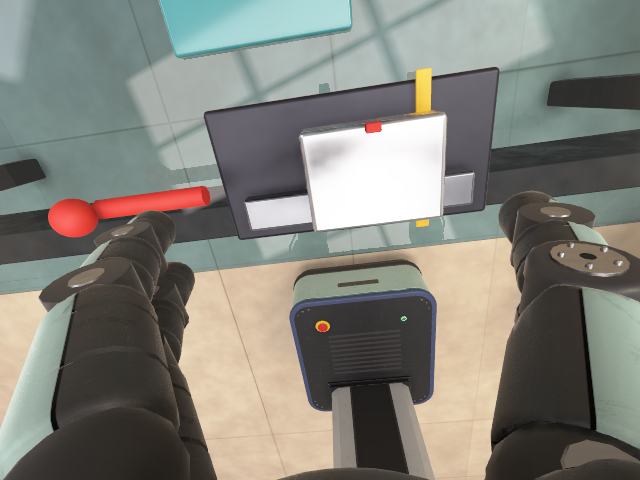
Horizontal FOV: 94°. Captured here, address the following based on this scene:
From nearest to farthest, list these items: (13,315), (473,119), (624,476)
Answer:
1. (624,476)
2. (473,119)
3. (13,315)

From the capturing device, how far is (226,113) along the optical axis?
0.246 meters

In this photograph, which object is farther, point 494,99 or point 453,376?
point 453,376

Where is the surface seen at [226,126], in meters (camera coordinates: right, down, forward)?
(-0.078, -0.095, 0.250)

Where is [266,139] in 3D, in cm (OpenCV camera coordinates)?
(-4.6, -8.6, 25.4)

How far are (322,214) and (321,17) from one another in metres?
0.145

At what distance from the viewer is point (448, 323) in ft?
4.325

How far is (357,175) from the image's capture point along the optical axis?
0.212m

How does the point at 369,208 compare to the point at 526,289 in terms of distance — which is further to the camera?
the point at 369,208

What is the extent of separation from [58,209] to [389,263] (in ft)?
3.269

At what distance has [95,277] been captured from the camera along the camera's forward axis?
0.281ft

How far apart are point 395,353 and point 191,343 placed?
93.4 cm

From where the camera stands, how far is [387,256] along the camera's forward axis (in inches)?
46.36

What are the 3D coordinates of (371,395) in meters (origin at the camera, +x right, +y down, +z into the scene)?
(0.182, 0.550, 1.056)

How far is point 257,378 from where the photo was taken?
1.487 metres

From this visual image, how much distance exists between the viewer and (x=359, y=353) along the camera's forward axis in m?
1.050

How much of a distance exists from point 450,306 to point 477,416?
0.775 m

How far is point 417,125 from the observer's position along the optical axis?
19.7 centimetres

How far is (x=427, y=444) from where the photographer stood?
5.574 feet

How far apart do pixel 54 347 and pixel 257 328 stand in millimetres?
1360

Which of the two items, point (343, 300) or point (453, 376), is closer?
point (343, 300)

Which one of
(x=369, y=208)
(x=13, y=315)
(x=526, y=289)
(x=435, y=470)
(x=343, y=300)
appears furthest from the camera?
(x=435, y=470)

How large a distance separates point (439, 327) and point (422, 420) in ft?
2.122
